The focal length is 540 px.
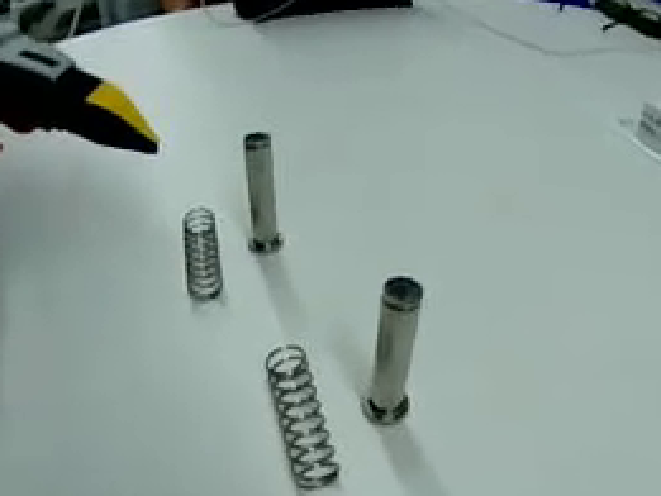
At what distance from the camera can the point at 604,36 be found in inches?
27.53

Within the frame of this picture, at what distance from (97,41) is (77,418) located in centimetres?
56.2

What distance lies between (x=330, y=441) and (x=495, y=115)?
0.304 meters

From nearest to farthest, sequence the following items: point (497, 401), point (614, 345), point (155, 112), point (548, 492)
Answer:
point (548, 492) → point (497, 401) → point (614, 345) → point (155, 112)

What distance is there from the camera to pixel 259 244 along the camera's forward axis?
0.250 meters

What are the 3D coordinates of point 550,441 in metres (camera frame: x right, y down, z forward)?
(0.080, 0.067, 0.171)

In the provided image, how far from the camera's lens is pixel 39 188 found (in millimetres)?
312

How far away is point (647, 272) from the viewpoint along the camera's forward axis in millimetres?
252

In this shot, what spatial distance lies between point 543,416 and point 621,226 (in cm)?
15.9

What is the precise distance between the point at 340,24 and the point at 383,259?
1.407ft

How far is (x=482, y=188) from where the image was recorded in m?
0.302

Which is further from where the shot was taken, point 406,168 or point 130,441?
point 406,168

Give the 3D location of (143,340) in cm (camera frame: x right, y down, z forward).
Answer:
(-7.8, 3.4, 20.9)

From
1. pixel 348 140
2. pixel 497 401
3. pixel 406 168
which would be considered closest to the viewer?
pixel 497 401

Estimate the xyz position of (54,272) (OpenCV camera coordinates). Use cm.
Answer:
(-13.9, 0.4, 24.5)

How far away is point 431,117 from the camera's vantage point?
37.6 cm

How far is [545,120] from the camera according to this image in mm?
393

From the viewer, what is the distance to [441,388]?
189 millimetres

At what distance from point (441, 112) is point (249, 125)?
0.138 meters

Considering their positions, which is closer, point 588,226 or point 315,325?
point 315,325

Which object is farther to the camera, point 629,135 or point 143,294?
point 629,135

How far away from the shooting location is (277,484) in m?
0.159

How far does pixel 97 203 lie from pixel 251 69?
0.217 m
